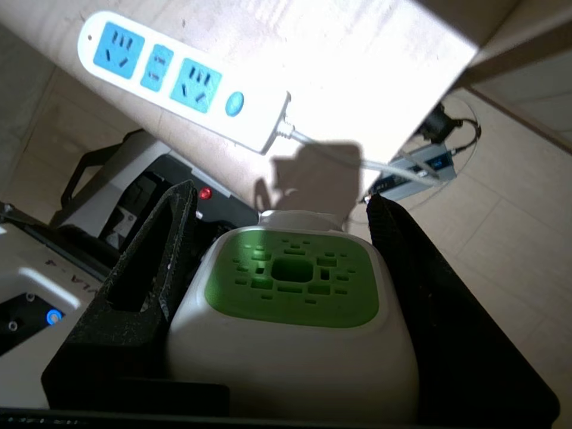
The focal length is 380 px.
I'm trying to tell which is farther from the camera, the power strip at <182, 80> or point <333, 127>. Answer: Point <333, 127> is deeper.
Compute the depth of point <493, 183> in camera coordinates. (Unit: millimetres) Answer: I'd estimate 1111 mm.
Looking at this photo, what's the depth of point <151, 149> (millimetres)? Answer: 876 mm.
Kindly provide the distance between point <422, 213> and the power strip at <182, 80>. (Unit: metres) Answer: approx 0.970 m
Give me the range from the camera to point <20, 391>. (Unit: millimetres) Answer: Its depth is about 214 mm.
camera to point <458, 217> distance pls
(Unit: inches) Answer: Point <458, 217> sits about 44.8 in away.
